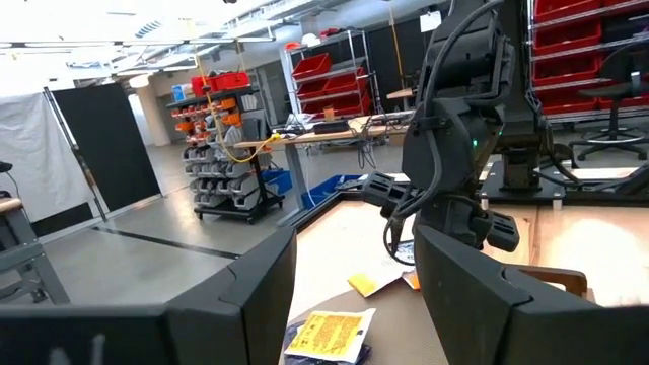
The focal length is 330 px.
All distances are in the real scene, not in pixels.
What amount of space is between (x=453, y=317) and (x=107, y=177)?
471.8 centimetres

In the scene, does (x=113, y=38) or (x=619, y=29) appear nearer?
(x=619, y=29)

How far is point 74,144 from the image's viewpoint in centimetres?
370.1

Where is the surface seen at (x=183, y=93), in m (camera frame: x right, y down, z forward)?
(-1.373, -0.873, 3.112)

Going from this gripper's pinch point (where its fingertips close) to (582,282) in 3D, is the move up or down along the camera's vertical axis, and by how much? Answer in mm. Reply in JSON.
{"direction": "down", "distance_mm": 62}

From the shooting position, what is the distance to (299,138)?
93.35 inches

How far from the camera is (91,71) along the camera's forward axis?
4.642 m

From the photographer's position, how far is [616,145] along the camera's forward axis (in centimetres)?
283.8

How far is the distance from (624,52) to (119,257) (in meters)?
4.775

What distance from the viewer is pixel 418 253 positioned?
0.100m

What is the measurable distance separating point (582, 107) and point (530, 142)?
3.755 meters

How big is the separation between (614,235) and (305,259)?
428 mm

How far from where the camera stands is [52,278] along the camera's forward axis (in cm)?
218.3

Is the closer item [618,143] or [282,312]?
[282,312]

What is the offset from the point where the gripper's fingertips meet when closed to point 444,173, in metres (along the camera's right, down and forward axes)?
(0.088, -0.029, 0.165)

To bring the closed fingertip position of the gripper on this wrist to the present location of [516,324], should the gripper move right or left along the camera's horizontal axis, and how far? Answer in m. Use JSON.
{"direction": "right", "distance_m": 0.023}

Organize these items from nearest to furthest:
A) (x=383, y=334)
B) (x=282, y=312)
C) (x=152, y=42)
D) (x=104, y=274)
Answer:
(x=282, y=312) → (x=383, y=334) → (x=104, y=274) → (x=152, y=42)

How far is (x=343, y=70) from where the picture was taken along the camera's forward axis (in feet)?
15.781

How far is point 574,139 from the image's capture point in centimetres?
320.1

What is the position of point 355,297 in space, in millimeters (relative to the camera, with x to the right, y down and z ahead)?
(36, 141, 412)

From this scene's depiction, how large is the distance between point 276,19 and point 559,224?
5745mm

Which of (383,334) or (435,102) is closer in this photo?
(435,102)

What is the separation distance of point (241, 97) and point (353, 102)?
226.3 centimetres

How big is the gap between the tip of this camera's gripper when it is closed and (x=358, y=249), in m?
0.432

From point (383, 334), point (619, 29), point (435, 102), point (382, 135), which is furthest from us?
point (619, 29)

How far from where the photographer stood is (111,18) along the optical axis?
456.2 centimetres

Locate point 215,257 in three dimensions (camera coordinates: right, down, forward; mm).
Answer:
(-889, 570, 2607)
